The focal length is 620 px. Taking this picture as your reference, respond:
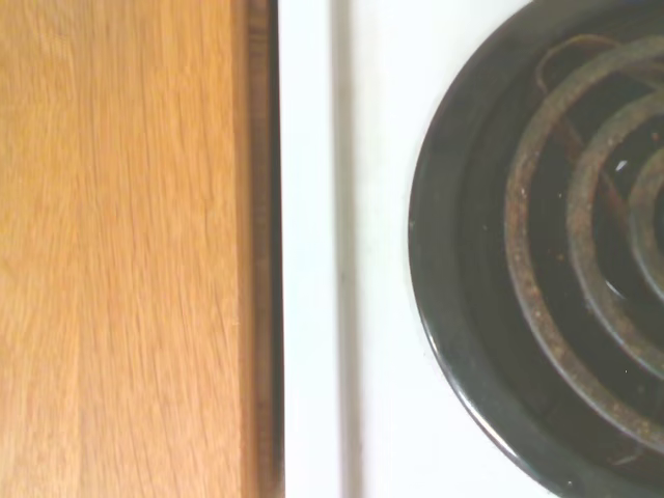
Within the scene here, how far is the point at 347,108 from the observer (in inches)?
8.59

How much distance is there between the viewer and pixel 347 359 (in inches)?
8.47

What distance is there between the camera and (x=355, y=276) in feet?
0.709

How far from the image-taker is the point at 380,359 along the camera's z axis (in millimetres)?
215

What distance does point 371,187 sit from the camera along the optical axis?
0.217 metres

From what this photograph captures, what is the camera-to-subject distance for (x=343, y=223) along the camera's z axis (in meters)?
0.217

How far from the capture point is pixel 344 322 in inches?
8.49
